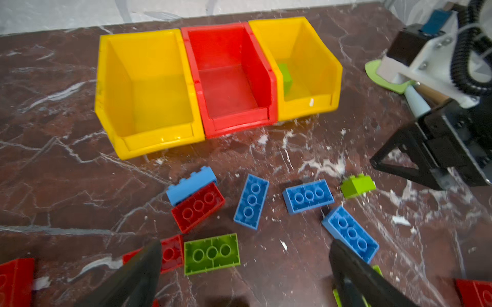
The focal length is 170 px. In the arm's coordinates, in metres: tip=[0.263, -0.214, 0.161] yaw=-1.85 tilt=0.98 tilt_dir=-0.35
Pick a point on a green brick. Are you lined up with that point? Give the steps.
Green brick: at (207, 256)
Going straight down, the gripper lands at: (232, 254)
Gap right in the image: about -0.030 m
Gap up in the image: about -0.001 m
Image right, in the arm's axes = (cos(yaw), sin(yaw)) = (cos(-1.85), sin(-1.85)) = (-0.276, -0.961)
Image up, in the arm's axes = (-sin(yaw), cos(yaw)) = (0.961, -0.276)
Move = gap right * image right + gap up * image up = -0.030 * (-0.276, -0.961) + (-0.001) * (0.961, -0.276) = (0.007, 0.029) m
New position = tip + move = (0.263, -0.214) + (0.007, 0.029) = (0.270, -0.185) m
Distance to move = sqrt(0.007^2 + 0.029^2) = 0.030 m
Lined up (within 0.02 m)? 0.030 >= 0.02, so no
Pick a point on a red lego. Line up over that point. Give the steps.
Red lego: at (204, 203)
Going straight down, the gripper lands at: (232, 254)
Gap right in the image: about -0.041 m
Gap up in the image: about 0.058 m
Image right, in the arm's axes = (cos(yaw), sin(yaw)) = (cos(-1.85), sin(-1.85)) = (-0.276, -0.961)
Image up, in the arm's axes = (-sin(yaw), cos(yaw)) = (0.961, -0.276)
Move = gap right * image right + gap up * image up = -0.041 * (-0.276, -0.961) + 0.058 * (0.961, -0.276) = (0.067, 0.023) m
New position = tip + move = (0.263, -0.214) + (0.067, 0.023) = (0.330, -0.191) m
Distance to move = sqrt(0.067^2 + 0.023^2) = 0.071 m
Lined up before the move (within 0.02 m)? 0.071 >= 0.02, so no
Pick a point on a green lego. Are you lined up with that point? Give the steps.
Green lego: at (359, 184)
Going straight down, the gripper lands at: (232, 254)
Gap right in the image: about 0.182 m
Gap up in the image: about 0.081 m
Image right, in the arm's axes = (cos(yaw), sin(yaw)) = (cos(-1.85), sin(-1.85)) = (-0.276, -0.961)
Image up, in the arm's axes = (-sin(yaw), cos(yaw)) = (0.961, -0.276)
Move = gap right * image right + gap up * image up = 0.182 * (-0.276, -0.961) + 0.081 * (0.961, -0.276) = (0.028, -0.197) m
New position = tip + move = (0.263, -0.214) + (0.028, -0.197) = (0.291, -0.411) m
Distance to move = sqrt(0.028^2 + (-0.197)^2) = 0.199 m
Lined up (within 0.02 m)? 0.199 >= 0.02, so no
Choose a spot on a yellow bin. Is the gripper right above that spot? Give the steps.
Yellow bin: at (147, 111)
Going straight down, the gripper lands at: (232, 254)
Gap right in the image: about -0.156 m
Gap up in the image: about 0.209 m
Image right, in the arm's axes = (cos(yaw), sin(yaw)) = (cos(-1.85), sin(-1.85)) = (-0.276, -0.961)
Image up, in the arm's axes = (-sin(yaw), cos(yaw)) = (0.961, -0.276)
Move = gap right * image right + gap up * image up = -0.156 * (-0.276, -0.961) + 0.209 * (0.961, -0.276) = (0.244, 0.092) m
New position = tip + move = (0.263, -0.214) + (0.244, 0.092) = (0.507, -0.122) m
Distance to move = sqrt(0.244^2 + 0.092^2) = 0.261 m
Lined up (within 0.02 m)? 0.261 >= 0.02, so no
